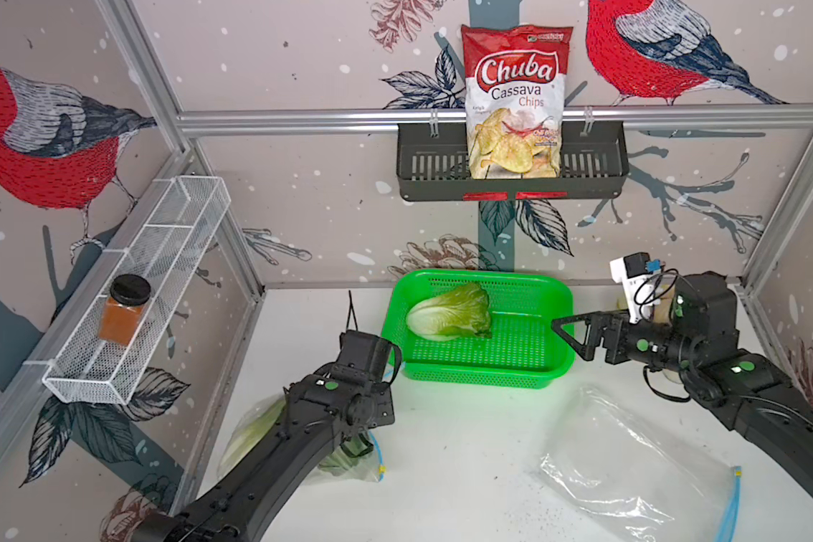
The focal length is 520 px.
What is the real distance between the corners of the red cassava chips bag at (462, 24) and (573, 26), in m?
0.184
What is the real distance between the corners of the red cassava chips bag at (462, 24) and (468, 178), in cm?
24.6
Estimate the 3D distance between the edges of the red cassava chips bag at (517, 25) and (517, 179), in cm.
24.8
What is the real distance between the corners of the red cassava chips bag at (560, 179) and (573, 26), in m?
0.246
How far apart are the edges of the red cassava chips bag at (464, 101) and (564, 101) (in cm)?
16.8
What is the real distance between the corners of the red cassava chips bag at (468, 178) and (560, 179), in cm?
16.0
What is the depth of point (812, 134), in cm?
99.9
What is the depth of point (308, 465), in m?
0.549
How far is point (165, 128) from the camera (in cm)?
93.7
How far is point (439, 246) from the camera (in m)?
1.223
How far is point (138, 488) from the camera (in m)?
0.862
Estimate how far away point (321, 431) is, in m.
0.559
